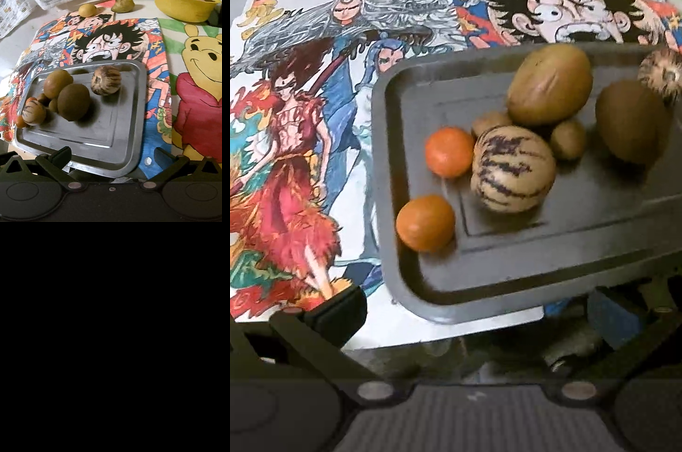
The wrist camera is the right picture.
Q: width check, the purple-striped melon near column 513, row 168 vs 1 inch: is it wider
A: Yes
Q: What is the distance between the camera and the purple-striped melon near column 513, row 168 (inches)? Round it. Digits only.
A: 7
